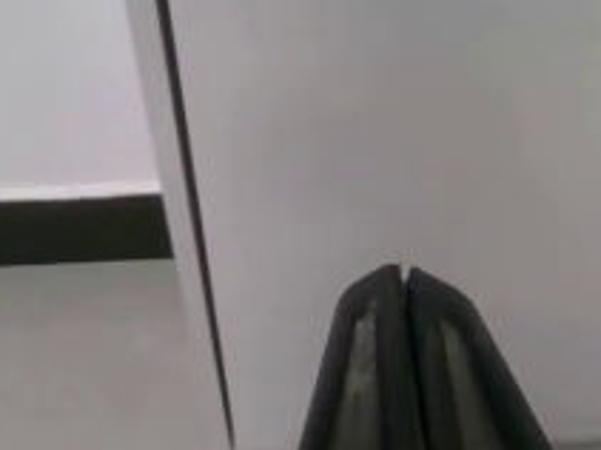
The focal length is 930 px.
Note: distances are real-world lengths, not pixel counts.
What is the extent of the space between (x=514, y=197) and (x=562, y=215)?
2.1 cm

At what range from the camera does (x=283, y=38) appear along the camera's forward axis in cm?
26.8

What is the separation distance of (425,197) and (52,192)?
365 mm

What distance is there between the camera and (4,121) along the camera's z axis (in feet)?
1.92

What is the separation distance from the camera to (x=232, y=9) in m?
0.26

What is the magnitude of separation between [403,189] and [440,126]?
0.095 ft

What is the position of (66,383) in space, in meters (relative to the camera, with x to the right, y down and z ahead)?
(-0.152, 0.104, 0.602)

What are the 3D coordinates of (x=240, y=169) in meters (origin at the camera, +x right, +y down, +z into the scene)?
(-0.019, -0.017, 0.302)

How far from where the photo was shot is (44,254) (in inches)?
25.61

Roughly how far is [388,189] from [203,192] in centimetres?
6.1

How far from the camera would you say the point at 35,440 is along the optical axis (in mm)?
577

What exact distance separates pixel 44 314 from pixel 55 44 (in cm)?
18.7

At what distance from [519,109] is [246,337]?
0.14 meters

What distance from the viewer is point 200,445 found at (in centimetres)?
57.6

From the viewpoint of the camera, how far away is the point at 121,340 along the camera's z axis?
2.037 ft

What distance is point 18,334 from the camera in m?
0.62

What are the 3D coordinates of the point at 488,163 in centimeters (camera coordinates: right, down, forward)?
(6.1, -1.9, 31.0)

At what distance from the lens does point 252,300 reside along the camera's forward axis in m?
0.35
